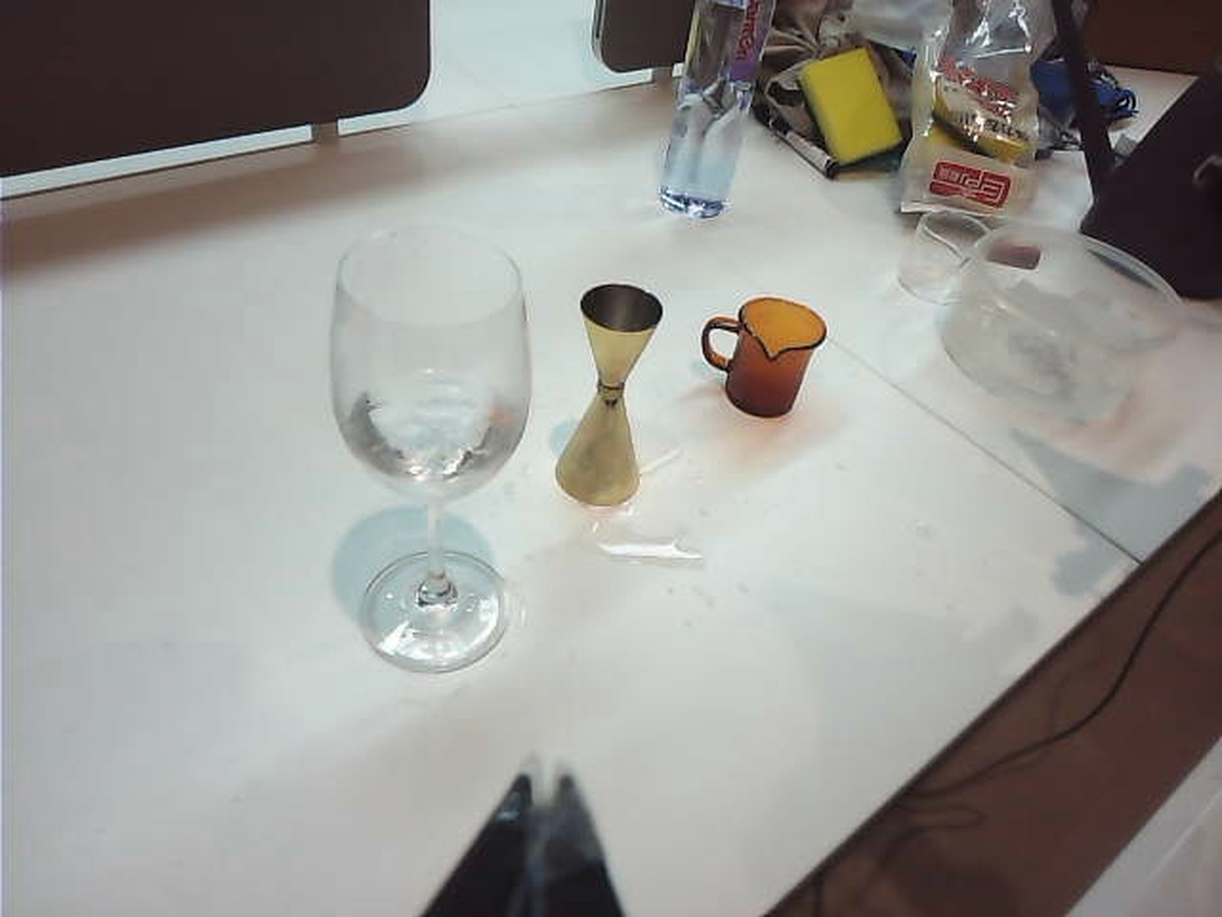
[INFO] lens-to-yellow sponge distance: 86.6 centimeters
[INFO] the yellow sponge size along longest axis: 10.5 centimeters
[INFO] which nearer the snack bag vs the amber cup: the amber cup
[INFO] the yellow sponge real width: 7.1 centimeters
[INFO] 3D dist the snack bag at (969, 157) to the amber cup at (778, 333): 34.4 centimeters
